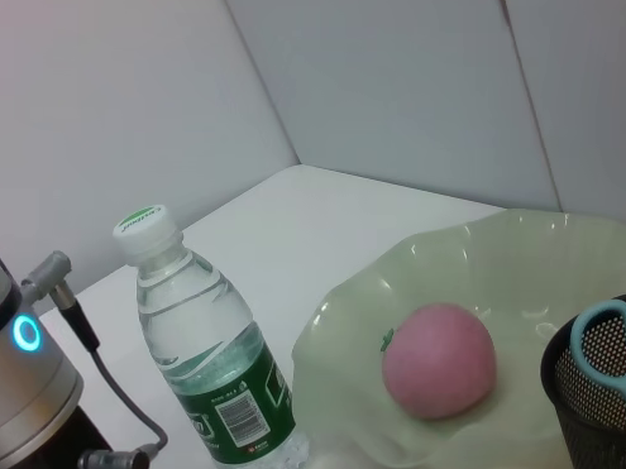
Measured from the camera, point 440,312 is 17.2 inches away.
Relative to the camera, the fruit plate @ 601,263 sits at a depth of 18.1 inches.
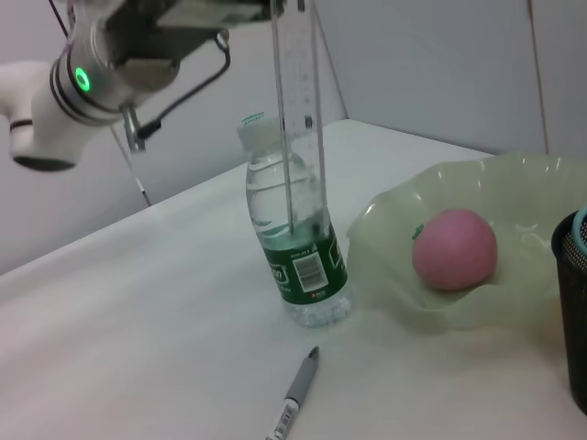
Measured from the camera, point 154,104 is 32.6 inches away.
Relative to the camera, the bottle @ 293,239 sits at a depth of 16.5 inches.
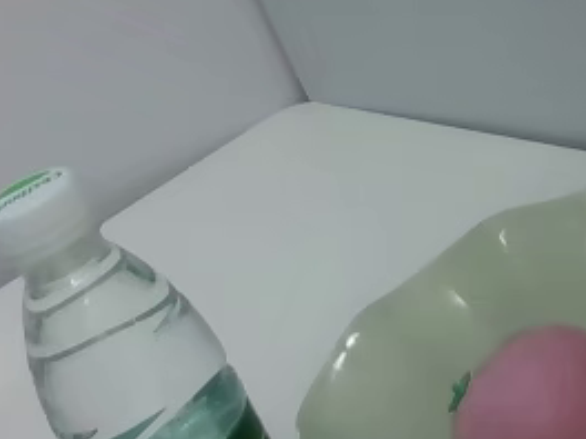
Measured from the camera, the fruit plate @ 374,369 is 19.7 inches away.
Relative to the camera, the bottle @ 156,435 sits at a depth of 16.5 inches.
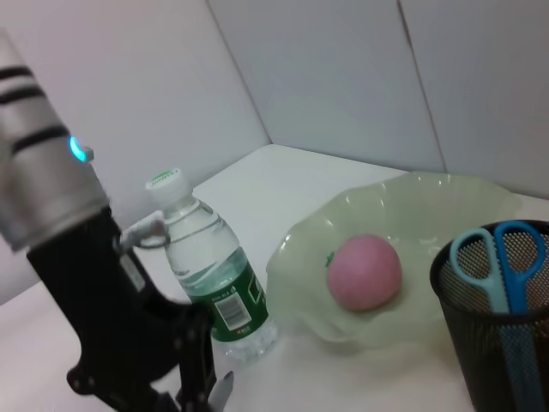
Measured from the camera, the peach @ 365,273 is 16.7 inches away.
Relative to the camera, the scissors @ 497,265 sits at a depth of 12.2 inches.
